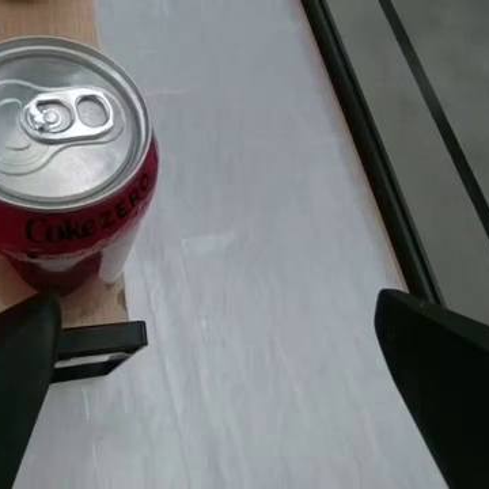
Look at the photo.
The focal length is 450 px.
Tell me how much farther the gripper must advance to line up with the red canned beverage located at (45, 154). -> 1.9 centimeters from the fingertips.
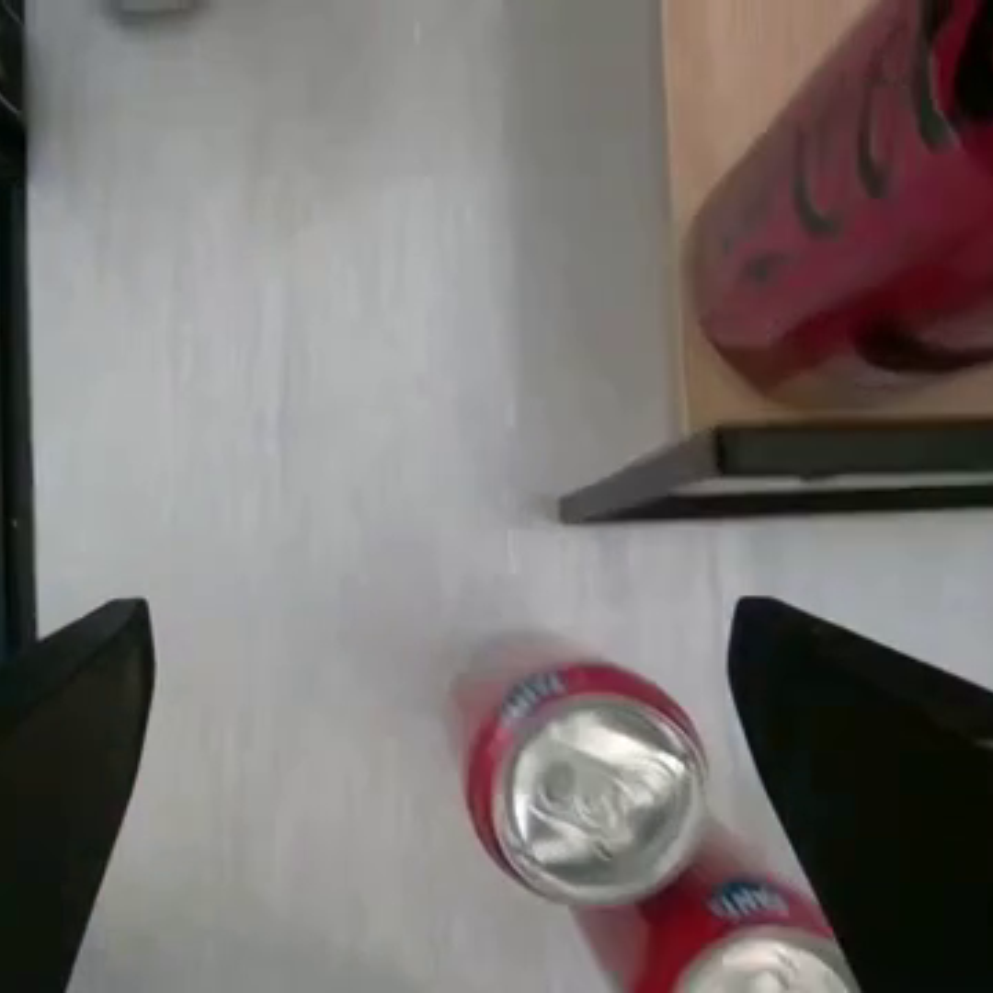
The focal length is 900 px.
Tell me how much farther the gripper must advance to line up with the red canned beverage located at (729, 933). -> 7.3 centimeters from the fingertips.
